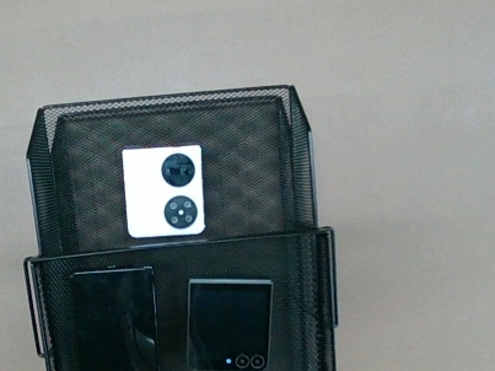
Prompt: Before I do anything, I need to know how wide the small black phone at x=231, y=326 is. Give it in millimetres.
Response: about 71 mm

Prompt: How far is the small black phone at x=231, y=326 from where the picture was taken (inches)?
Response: about 16.3 in

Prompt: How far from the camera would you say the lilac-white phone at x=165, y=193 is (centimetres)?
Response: about 45.4 cm

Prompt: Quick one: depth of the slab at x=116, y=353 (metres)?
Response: about 0.416 m

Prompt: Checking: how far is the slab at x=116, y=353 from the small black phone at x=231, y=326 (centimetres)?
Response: about 10.4 cm

